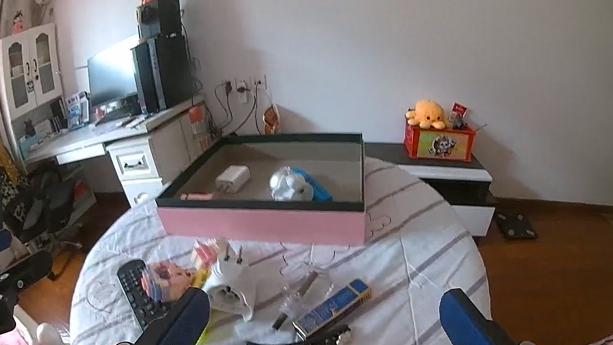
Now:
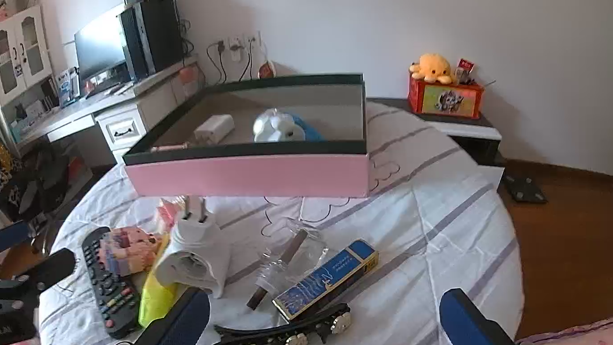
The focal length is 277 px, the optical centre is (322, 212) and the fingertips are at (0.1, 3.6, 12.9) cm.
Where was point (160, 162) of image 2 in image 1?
[189, 208]
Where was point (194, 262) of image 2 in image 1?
[227, 293]
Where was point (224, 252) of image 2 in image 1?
[253, 286]
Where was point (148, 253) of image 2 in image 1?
[186, 284]
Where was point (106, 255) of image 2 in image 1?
[150, 284]
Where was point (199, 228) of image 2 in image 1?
[237, 268]
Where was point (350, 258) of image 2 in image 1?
[350, 293]
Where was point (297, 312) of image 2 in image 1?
[311, 331]
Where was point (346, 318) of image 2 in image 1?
[347, 335]
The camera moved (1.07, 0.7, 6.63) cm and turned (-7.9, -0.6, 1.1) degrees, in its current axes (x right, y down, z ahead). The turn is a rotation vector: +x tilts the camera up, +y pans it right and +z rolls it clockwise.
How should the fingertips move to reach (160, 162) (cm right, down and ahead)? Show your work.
Same point in image 1: (189, 208)
Lens distortion: too large to triangulate
Depth ≈ 25.5 cm
Right of the camera ≈ -17.2 cm
Down from the camera ≈ -5.4 cm
From the fingertips = (right, down, depth) - fingertips = (-17.2, -5.4, 25.5) - (0.1, 3.6, 12.9) = (-17.3, -9.0, 12.6) cm
Would the fingertips close on that exact spot? no
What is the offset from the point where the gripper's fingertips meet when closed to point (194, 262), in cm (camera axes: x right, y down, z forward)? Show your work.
Same point in image 1: (227, 293)
Lens distortion: too large to triangulate
Depth ≈ 18.6 cm
Right of the camera ≈ -9.4 cm
Down from the camera ≈ 3.6 cm
From the fingertips = (right, down, depth) - fingertips = (-9.4, 3.6, 18.6) - (0.1, 3.6, 12.9) = (-9.5, 0.0, 5.7) cm
Would the fingertips close on that exact spot? no
